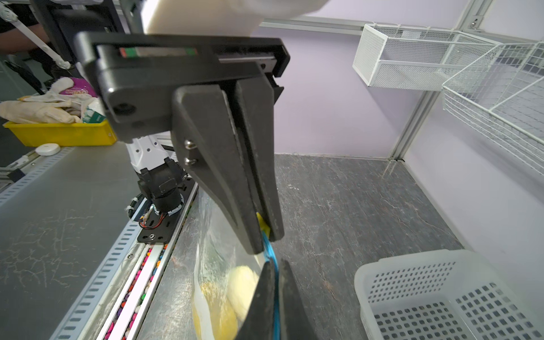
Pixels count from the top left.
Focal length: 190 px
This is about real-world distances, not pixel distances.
The direct distance between the point at (393, 14) and the point at (406, 290) works out to 62cm.
The direct distance between the point at (429, 288) and the point at (359, 166) works out to 39cm.
The direct distance between the point at (125, 201) and the point at (333, 95) works out to 69cm.
The distance from the camera to the point at (393, 14) is 51cm.
Looking at the point at (359, 166) and the point at (406, 290), the camera sits closer to the point at (406, 290).
From the viewpoint of this photo, the point at (122, 320) is 34cm away.
In the depth comparison of the point at (333, 95) and the point at (429, 288), the closer one is the point at (429, 288).
Looking through the camera, the point at (125, 201) is about 52cm away.
